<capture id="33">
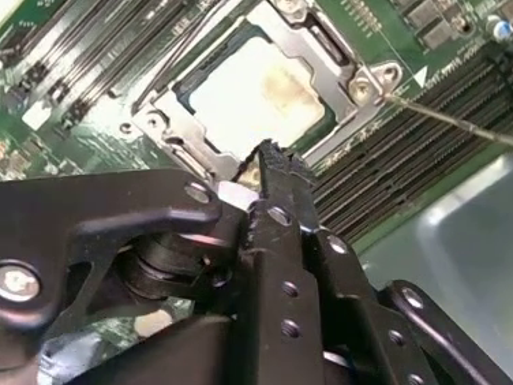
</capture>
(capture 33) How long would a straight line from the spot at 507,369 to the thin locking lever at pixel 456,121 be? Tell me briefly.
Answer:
~0.102 meters
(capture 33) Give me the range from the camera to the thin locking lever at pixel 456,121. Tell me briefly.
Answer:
Roughly 0.229 meters from the viewpoint.
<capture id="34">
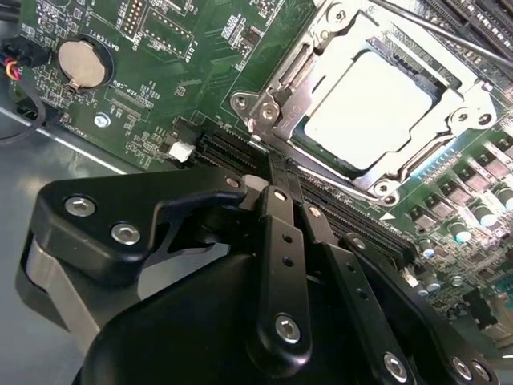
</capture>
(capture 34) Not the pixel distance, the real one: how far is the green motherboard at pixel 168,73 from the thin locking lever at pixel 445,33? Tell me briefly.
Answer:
I'd say 0.114 meters.
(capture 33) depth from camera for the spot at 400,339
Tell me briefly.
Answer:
Looks like 0.093 meters.
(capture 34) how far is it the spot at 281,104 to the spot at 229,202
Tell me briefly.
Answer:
Around 0.057 meters, point to point.
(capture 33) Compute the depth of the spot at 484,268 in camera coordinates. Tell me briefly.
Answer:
0.210 meters.
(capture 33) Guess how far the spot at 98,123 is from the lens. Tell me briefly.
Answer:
It's about 0.221 meters away.
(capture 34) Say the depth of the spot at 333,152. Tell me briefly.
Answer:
I'd say 0.148 meters.
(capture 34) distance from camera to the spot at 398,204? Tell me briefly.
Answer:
0.171 meters.
